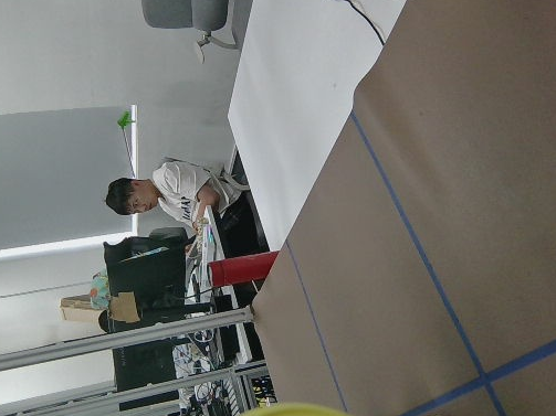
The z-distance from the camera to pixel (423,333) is 678 mm.
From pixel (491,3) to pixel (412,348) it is 439 mm.
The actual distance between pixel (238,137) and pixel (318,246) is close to 820 mm.
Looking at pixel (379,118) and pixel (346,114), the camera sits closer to pixel (379,118).
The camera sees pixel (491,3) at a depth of 492 mm.
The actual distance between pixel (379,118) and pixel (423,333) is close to 288 mm.
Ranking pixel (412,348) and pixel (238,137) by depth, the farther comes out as pixel (238,137).
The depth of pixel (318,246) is 941 mm.
